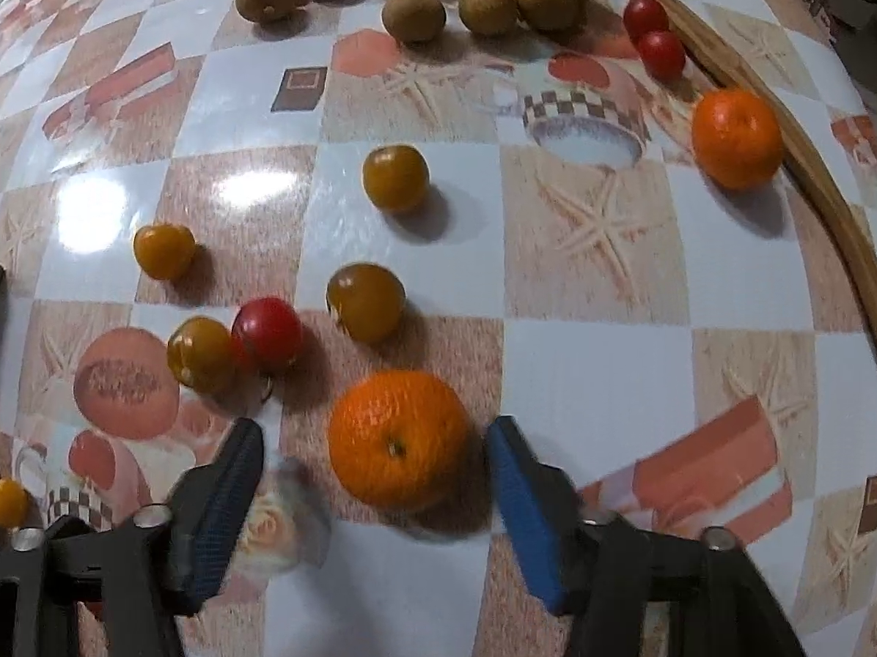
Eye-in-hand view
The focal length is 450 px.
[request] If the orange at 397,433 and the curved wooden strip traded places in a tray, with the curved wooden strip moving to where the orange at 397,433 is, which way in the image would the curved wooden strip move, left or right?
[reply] Left
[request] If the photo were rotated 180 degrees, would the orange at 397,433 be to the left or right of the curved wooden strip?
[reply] Right
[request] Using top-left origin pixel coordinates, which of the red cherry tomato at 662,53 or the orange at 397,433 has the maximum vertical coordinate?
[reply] The orange
